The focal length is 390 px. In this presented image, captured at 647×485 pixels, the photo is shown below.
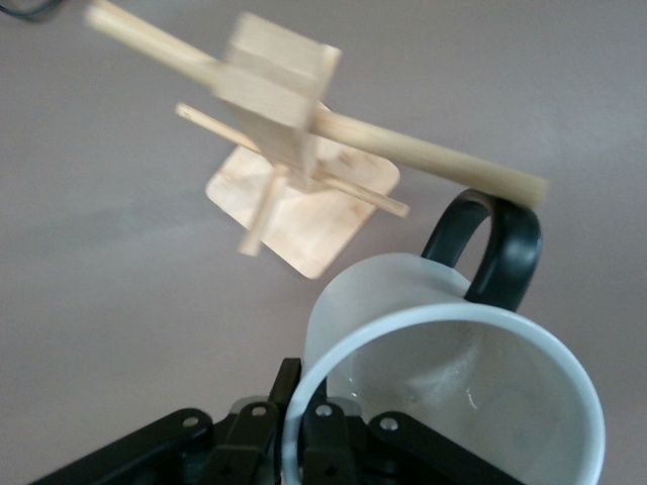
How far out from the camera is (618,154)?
1.490ft

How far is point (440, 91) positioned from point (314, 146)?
0.322 metres

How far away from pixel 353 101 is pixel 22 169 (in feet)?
1.262

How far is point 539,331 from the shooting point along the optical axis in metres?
0.109

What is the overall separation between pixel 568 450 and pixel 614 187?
0.442 metres

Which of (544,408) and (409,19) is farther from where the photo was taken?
(409,19)

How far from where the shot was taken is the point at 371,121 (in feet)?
1.458

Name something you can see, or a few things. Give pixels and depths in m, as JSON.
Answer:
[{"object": "rack", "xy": [294, 132], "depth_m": 0.116}, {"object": "handle", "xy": [490, 248], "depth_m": 0.112}]

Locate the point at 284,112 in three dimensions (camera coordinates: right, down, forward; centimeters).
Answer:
(-1.2, -3.8, 11.0)

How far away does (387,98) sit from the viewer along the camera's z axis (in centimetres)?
44.3

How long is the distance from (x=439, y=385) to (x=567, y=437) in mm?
62

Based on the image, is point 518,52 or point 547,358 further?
point 518,52

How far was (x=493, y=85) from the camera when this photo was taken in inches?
17.48

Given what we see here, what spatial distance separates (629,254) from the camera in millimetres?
466

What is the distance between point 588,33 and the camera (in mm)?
441

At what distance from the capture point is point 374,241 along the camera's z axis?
458 mm

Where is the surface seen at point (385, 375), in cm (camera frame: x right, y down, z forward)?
(2.8, 6.2, 18.8)

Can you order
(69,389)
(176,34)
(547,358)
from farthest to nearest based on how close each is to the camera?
(69,389), (176,34), (547,358)
